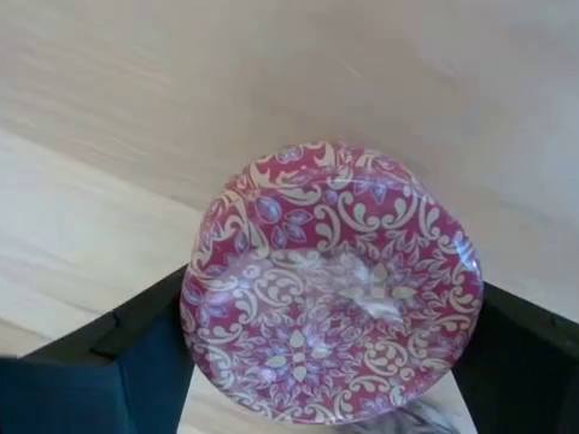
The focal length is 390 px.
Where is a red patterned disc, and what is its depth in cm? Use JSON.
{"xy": [329, 283], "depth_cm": 7.6}
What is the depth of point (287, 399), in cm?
8.5
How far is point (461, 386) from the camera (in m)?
0.090
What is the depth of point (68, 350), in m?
0.060
